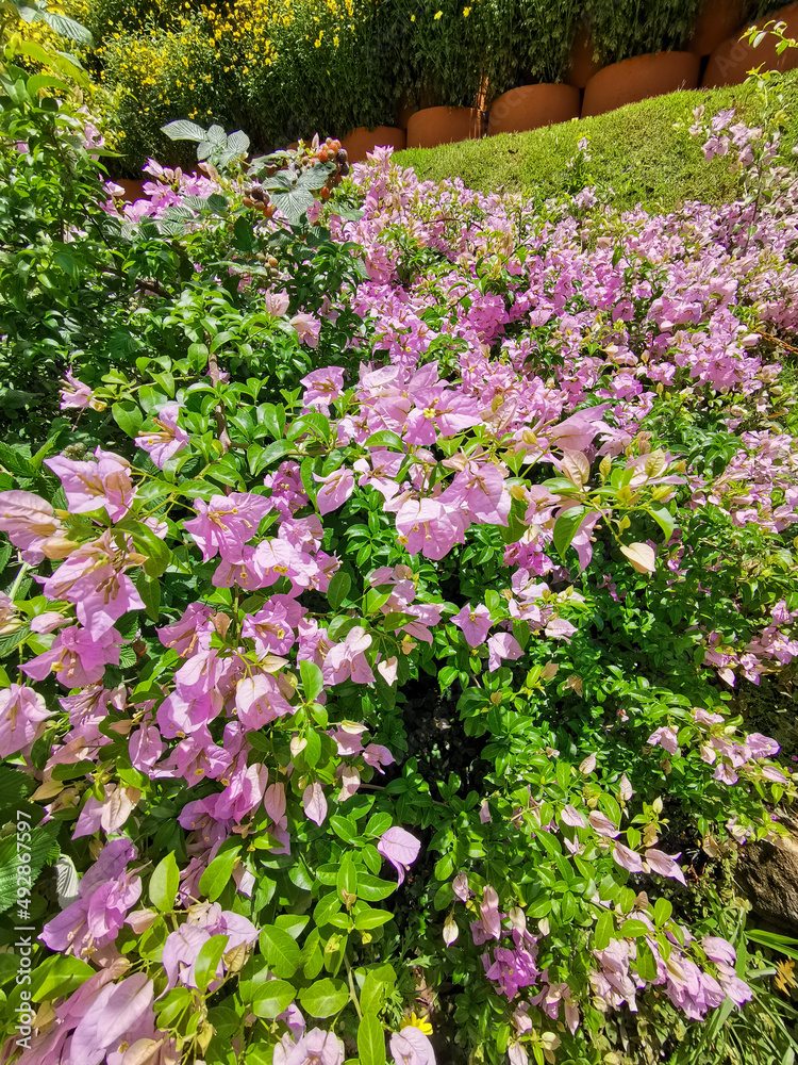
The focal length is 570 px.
est. length of the pink bougainvillea flower at <97, 902>: 6 cm.
viewer distance to the pink bougainvillea flower at <97, 902>: 24 cm.
